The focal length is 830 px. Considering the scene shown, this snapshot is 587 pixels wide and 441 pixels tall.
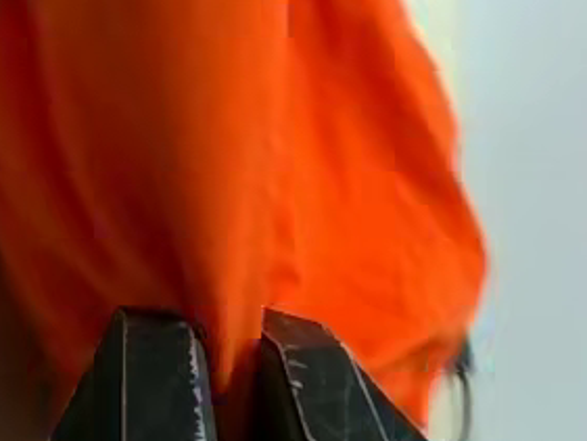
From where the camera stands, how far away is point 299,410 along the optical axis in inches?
2.75

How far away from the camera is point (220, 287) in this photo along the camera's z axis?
0.079m

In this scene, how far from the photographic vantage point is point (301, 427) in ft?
0.225

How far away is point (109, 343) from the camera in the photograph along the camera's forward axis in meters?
0.072

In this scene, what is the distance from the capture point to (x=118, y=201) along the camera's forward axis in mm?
83

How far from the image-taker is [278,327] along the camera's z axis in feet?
0.260

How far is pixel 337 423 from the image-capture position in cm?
7.0

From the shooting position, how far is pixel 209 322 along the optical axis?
0.258 ft

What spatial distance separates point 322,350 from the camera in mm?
77
